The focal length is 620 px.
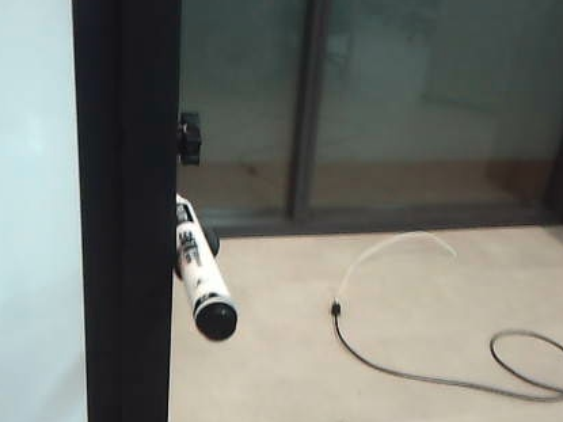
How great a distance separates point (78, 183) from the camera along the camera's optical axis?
0.242 m

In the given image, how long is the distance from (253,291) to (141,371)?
1557 mm

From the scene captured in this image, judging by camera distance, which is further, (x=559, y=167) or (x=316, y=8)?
(x=559, y=167)

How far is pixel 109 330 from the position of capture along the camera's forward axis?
10.51 inches

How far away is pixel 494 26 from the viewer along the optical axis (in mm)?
2024

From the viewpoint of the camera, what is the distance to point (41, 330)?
263mm

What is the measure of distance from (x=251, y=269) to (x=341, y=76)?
67.0 cm

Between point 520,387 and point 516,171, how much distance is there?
1033 millimetres

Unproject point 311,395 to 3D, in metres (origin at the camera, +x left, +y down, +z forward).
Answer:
(-0.069, 0.425, 1.408)

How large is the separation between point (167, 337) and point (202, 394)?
117.9cm

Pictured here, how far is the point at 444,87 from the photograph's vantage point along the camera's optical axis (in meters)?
2.074

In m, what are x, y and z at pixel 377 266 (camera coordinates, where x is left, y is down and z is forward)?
(-0.318, 0.184, 2.029)

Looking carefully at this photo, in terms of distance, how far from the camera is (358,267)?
200.5 cm

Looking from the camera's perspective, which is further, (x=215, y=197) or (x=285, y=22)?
(x=215, y=197)

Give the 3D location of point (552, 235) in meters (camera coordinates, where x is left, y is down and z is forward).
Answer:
(-1.045, 0.095, 2.384)

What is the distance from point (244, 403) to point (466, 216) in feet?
4.279

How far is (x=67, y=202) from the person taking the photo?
244mm

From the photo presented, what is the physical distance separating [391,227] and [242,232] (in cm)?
56.0

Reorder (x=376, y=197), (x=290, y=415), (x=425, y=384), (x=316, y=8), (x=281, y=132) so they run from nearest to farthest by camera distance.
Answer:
(x=290, y=415), (x=425, y=384), (x=316, y=8), (x=281, y=132), (x=376, y=197)

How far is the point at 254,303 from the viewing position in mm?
1754

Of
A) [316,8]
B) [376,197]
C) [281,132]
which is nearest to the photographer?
[316,8]

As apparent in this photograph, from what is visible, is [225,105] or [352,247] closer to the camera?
[225,105]

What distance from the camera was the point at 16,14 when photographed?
0.212m
